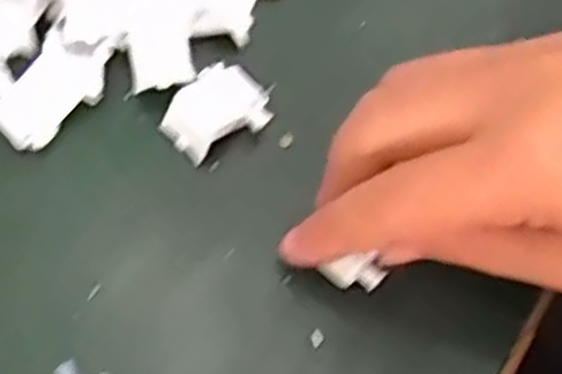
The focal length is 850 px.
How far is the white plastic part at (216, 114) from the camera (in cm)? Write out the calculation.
Opposite edges: (175, 148), (255, 81)
Actual size: about 3.7 cm
Size in the image = sqrt((255 - 175)^2 + (148 - 81)^2) = 104 px
Depth = focal length * actual size / size in the image = 850 * 3.7 / 104 = 30.2 cm
